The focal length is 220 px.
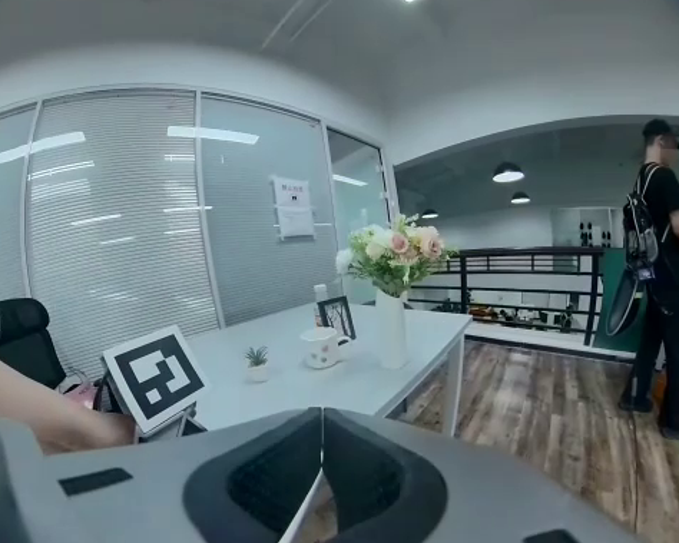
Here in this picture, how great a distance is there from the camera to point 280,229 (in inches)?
61.00

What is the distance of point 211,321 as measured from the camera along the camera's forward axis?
1.174 meters

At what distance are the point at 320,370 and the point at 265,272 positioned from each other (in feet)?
3.523

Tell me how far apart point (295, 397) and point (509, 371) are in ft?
6.082

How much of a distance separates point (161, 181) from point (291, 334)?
117.9cm

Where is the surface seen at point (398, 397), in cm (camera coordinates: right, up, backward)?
(12.3, -25.0, -38.3)

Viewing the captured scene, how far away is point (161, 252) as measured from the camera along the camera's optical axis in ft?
3.309

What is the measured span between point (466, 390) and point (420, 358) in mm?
1252

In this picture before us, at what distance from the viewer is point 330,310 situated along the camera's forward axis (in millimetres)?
675

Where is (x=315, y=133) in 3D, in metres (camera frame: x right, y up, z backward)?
(-0.200, 1.255, -1.834)

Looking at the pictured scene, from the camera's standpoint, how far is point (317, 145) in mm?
1834

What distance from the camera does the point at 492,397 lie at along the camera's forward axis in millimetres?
1161

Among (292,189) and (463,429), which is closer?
(463,429)

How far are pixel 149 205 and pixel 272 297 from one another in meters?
0.972

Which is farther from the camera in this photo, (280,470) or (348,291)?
(348,291)

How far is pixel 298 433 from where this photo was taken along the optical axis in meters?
0.079

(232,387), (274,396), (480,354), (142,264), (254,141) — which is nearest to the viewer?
(274,396)

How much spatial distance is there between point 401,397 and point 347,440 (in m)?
0.384

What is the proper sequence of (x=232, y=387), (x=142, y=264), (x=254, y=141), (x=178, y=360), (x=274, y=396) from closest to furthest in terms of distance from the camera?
1. (x=178, y=360)
2. (x=274, y=396)
3. (x=232, y=387)
4. (x=142, y=264)
5. (x=254, y=141)

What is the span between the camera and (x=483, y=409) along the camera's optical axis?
107.7 centimetres

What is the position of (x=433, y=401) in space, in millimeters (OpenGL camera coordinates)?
(665, -880, -1269)

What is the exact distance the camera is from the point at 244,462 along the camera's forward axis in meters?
0.051

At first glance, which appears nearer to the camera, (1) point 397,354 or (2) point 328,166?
(1) point 397,354
